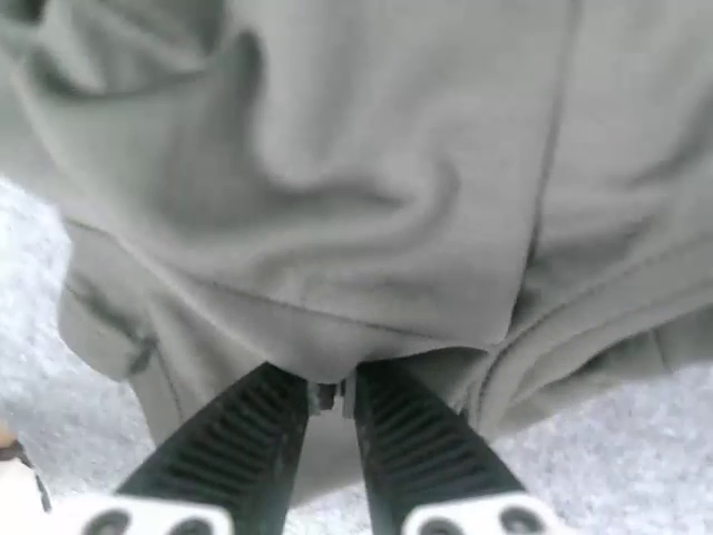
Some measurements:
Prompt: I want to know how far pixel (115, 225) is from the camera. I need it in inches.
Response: 4.7 inches

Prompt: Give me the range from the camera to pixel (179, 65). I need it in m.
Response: 0.110 metres

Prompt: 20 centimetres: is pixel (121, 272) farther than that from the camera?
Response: no

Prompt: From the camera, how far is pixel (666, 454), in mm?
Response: 148 millimetres

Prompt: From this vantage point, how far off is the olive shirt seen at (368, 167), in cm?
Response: 10.9 centimetres

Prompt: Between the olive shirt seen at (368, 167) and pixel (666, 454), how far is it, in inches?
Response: 4.8 inches

